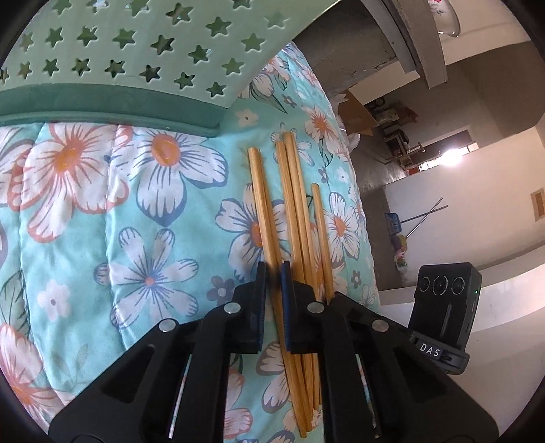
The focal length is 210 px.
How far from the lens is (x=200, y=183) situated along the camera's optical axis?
3.98 inches

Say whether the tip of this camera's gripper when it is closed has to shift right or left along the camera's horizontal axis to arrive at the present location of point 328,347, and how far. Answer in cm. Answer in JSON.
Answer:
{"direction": "right", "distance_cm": 1.8}

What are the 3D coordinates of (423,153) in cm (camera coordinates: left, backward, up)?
(-318.3, -345.6, 134.0)

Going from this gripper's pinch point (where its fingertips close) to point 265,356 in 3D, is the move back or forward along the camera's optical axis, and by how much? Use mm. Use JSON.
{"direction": "back", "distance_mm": 27}

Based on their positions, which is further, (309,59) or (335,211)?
(309,59)

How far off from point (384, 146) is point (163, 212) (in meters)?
3.90

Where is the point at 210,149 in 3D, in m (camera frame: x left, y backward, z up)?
(0.036, -0.111, 0.038)

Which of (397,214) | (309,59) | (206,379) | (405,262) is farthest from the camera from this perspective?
(397,214)

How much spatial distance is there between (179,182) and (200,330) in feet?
0.22

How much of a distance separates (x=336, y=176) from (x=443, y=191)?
236.6 cm

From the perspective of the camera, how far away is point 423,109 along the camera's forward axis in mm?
3096

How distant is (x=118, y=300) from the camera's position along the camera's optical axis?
0.06 meters

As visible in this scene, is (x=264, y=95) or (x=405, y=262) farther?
(x=405, y=262)

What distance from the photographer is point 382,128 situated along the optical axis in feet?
11.80

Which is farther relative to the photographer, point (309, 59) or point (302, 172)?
point (309, 59)

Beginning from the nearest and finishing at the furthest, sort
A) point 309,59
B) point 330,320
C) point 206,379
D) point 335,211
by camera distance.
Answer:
point 206,379, point 330,320, point 335,211, point 309,59

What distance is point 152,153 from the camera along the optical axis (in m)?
0.09

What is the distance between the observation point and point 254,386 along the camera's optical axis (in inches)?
3.62

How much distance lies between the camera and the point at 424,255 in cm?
180.9

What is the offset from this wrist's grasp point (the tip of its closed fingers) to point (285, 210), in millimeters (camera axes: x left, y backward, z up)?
(-8, -12, 39)

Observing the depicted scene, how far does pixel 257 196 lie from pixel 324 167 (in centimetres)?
9.1

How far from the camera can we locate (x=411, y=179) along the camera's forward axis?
2.04m

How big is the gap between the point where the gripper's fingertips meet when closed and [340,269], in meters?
0.07

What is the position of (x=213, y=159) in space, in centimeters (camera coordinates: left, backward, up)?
(3.3, -11.0, 3.2)

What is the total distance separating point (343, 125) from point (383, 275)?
1458mm

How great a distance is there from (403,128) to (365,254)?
15.161 ft

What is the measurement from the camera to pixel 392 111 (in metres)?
3.43
